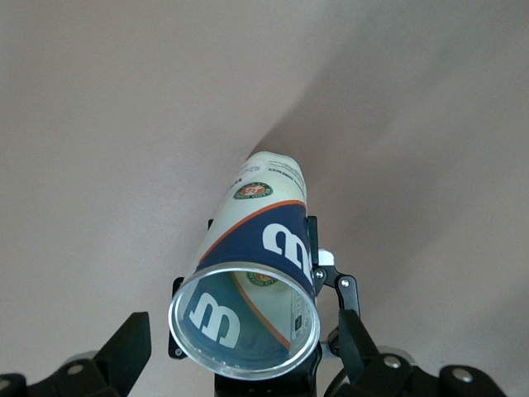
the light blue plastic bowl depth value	no light blue plastic bowl visible
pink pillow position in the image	pink pillow not found
